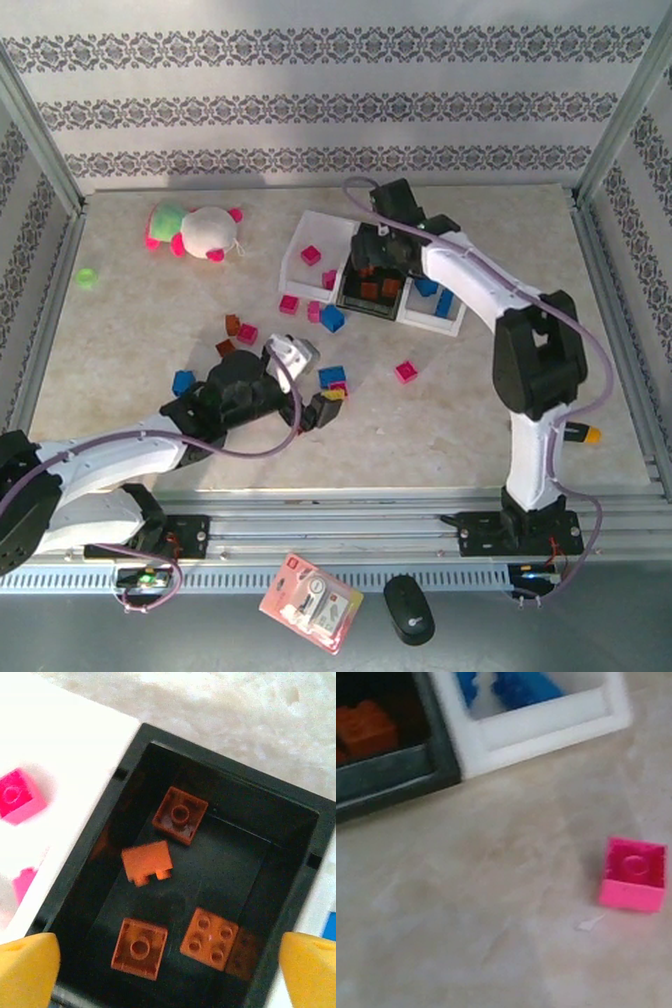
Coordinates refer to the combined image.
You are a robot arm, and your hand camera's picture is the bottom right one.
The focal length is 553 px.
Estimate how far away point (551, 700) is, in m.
0.332
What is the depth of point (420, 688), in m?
0.287
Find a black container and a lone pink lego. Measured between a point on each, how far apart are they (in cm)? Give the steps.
Black container: at (346, 805), depth ≈ 27.5 cm
Lone pink lego: at (635, 875), depth ≈ 27.9 cm
Difference across the image ≈ 14.9 cm
Depth difference = 27.9 − 27.5 = 0.4 cm
Straight-line distance = √(difference across the image² + depth difference²) = √(14.9² + 0.4²) = 14.9 cm
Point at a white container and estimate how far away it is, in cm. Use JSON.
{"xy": [542, 727], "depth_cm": 32.7}
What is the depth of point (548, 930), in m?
0.277
